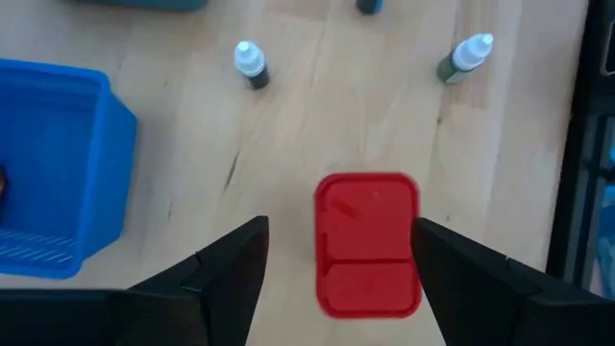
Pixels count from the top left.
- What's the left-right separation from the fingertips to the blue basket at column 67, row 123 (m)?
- 0.187 meters left
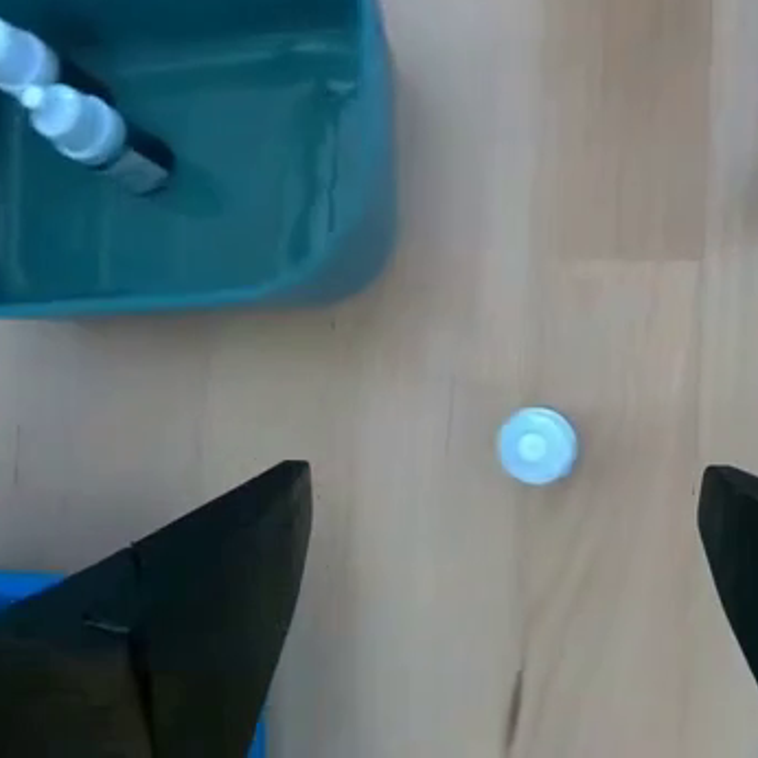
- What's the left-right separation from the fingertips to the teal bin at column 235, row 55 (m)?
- 0.074 meters left
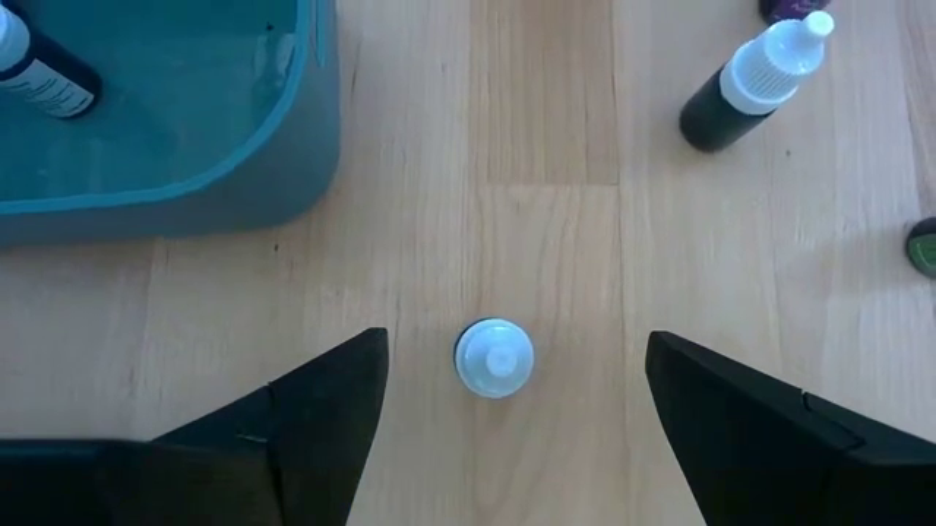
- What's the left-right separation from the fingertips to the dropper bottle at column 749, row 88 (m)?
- 0.059 meters right
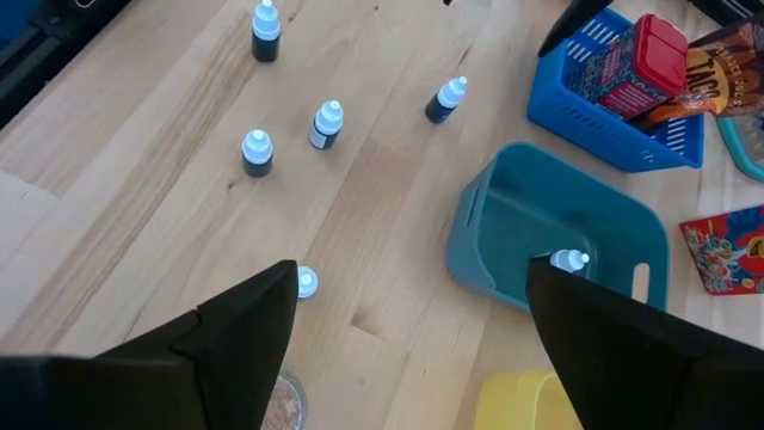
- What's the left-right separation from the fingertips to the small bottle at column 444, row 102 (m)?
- 0.038 meters right
